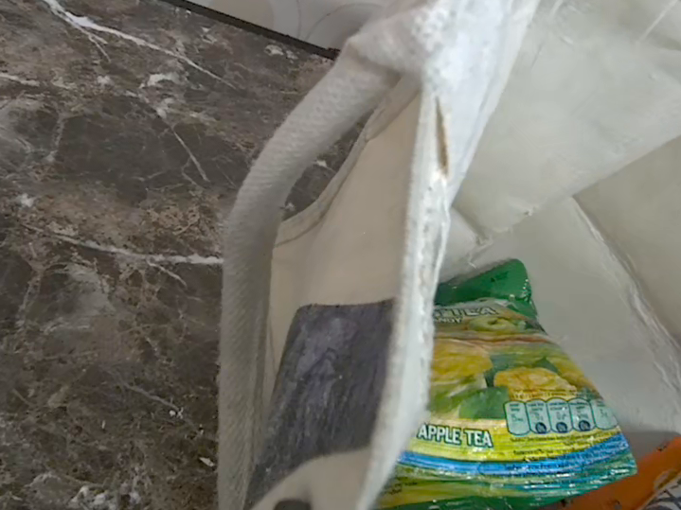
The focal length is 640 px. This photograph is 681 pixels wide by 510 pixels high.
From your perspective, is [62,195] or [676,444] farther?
[62,195]

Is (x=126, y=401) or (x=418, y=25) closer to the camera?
(x=418, y=25)

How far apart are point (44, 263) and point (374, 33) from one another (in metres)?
0.281

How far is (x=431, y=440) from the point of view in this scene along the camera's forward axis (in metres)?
0.260

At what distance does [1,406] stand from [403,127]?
264 mm

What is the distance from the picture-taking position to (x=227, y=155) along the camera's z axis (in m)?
0.423

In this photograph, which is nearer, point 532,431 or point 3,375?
point 532,431

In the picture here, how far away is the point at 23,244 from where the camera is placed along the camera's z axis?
0.334 metres

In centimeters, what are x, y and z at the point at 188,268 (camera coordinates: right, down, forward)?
(-8.8, 0.6, 36.8)

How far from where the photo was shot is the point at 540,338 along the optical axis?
0.301 m

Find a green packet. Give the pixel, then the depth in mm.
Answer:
[500, 421], 261 mm

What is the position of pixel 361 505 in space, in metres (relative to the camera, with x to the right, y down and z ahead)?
(0.002, 0.027, 0.077)

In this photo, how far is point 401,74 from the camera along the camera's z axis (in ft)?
0.363

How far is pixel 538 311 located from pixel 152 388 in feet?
0.681

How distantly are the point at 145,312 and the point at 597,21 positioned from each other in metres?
0.258

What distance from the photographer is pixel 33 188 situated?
35.3 cm

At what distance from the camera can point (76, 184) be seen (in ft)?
1.198

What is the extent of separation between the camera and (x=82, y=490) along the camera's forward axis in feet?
0.957
